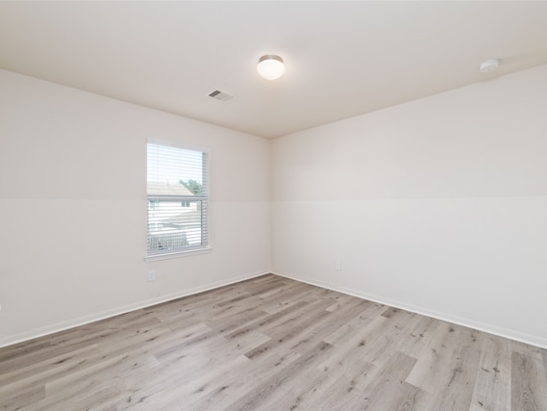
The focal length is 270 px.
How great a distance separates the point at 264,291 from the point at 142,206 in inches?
80.2

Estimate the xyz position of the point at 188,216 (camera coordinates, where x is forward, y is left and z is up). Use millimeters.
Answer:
(3945, 1222, -153)

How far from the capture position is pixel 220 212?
4.26m

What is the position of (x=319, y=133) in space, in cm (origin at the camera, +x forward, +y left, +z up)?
(422, -72, 113)

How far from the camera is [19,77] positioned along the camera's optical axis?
2.61 meters

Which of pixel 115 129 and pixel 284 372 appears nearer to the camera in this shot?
pixel 284 372

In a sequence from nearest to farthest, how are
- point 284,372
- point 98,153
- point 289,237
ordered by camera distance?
point 284,372 → point 98,153 → point 289,237

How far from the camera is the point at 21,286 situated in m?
2.62

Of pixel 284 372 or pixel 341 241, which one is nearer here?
pixel 284 372

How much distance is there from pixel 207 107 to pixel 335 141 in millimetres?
1875

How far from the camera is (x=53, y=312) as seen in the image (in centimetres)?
278

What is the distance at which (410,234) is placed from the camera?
10.7ft

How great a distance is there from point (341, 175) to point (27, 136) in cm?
361

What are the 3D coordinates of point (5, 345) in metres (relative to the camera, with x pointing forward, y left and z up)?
(2.52, 2.45, -1.27)

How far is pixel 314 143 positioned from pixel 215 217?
1930mm

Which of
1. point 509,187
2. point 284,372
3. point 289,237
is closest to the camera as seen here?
point 284,372

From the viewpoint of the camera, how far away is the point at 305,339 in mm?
2616

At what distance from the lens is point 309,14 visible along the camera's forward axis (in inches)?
72.2

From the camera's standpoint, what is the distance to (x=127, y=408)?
179 centimetres

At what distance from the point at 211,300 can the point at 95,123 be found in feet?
8.27

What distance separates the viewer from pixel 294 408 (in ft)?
5.83

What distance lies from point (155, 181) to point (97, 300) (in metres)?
1.52

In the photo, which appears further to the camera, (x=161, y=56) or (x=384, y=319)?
(x=384, y=319)
